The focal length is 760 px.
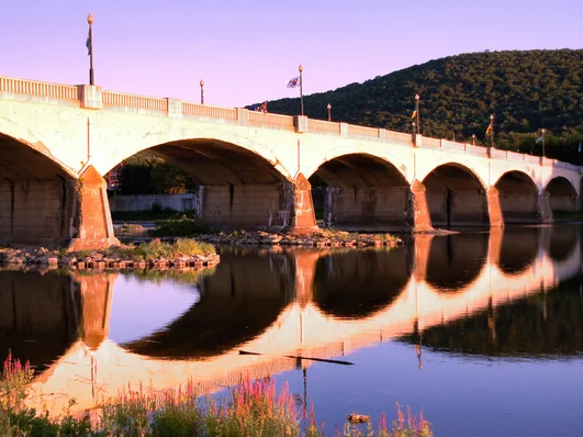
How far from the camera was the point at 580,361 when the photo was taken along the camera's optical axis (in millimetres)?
12341

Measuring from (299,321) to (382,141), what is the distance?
130 feet

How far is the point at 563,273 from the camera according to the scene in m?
25.8

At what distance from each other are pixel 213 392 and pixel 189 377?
1.02 metres

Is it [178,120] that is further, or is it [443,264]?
[178,120]

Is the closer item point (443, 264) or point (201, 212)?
point (443, 264)

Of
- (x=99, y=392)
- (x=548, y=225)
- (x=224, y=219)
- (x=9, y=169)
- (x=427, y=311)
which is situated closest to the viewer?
(x=99, y=392)

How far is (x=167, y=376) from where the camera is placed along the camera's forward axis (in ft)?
36.8

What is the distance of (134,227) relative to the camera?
212 feet

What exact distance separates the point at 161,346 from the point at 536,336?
275 inches

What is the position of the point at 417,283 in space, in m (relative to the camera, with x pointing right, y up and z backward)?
(3.83, -1.98, -23.15)

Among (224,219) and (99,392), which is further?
(224,219)

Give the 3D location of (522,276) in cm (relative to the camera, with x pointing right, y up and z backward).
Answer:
(761, -190, -2523)

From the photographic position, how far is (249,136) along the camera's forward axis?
41.9 meters

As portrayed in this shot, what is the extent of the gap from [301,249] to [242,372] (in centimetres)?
2865

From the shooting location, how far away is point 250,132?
1658 inches

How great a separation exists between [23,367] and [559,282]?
16.6 meters

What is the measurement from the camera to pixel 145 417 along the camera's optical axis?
7756mm

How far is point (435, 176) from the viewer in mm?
73571

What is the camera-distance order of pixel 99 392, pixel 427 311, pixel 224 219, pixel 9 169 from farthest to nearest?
pixel 224 219 → pixel 9 169 → pixel 427 311 → pixel 99 392

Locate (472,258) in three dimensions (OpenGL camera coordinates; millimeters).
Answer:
(7870, -1741, -33200)

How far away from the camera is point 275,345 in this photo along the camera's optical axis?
1370 centimetres

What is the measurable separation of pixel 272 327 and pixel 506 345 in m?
4.65
